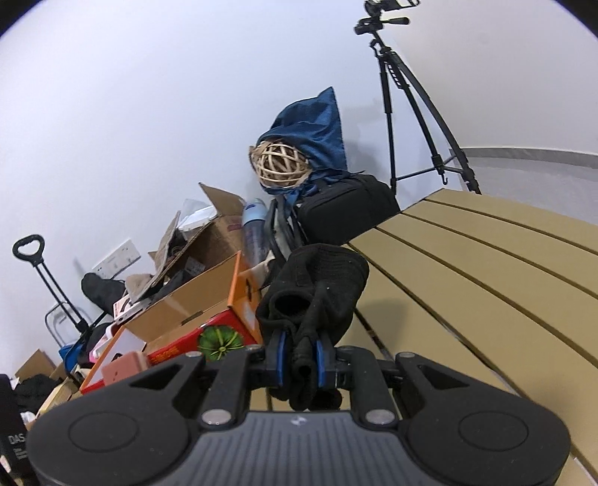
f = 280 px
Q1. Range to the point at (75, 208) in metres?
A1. 0.912

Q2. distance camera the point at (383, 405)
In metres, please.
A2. 0.059

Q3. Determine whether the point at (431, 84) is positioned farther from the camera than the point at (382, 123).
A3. Yes.

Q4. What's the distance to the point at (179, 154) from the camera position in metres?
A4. 0.942

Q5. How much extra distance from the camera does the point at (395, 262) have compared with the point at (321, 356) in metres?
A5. 0.263

